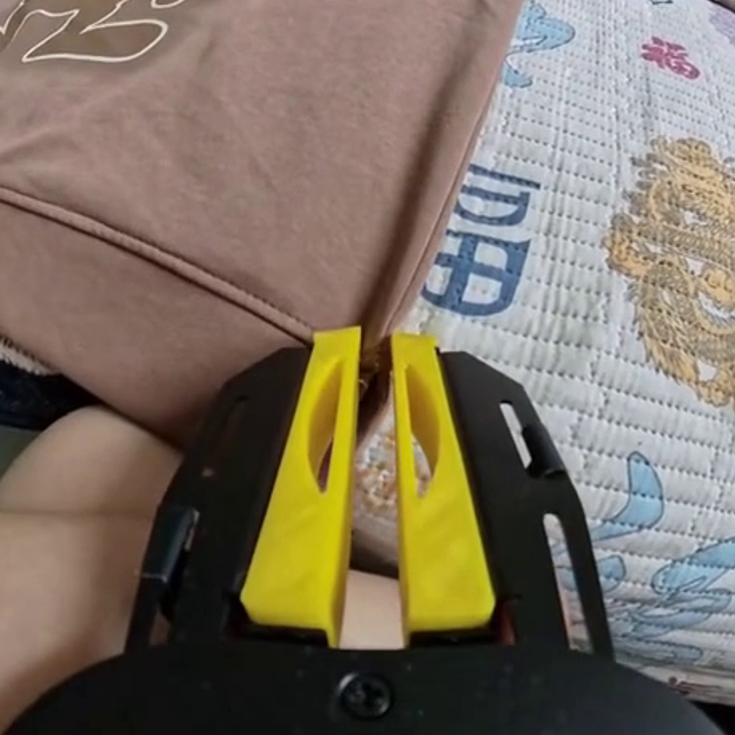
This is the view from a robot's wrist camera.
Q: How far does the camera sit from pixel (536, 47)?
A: ~301 millimeters
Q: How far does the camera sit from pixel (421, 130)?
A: ~251 millimeters
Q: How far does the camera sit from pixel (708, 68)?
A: ~305 millimeters
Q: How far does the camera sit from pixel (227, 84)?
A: ~249 millimeters
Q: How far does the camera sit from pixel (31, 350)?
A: ~230 millimeters
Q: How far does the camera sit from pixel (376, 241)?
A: ~236 millimeters
